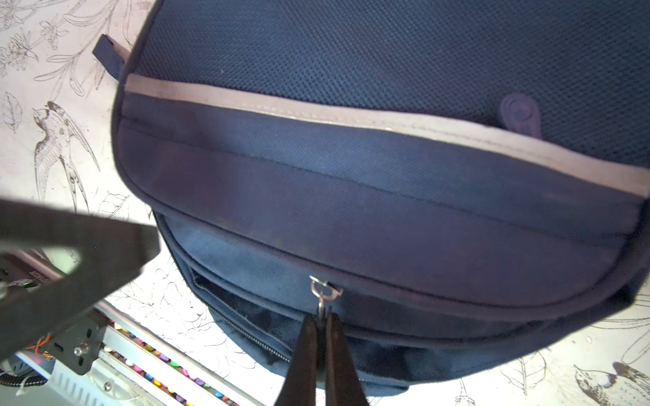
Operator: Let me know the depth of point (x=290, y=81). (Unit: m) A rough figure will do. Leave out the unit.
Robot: 0.10
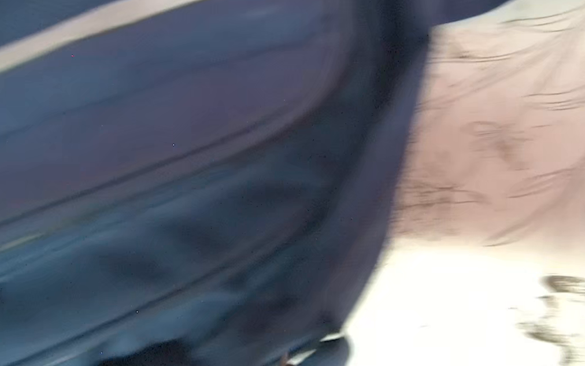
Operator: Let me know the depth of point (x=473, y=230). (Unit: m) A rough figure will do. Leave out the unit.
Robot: 0.23
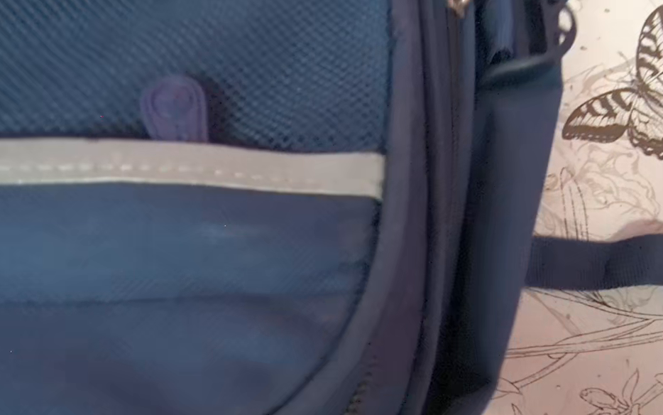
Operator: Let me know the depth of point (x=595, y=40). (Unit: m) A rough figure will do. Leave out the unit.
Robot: 0.25
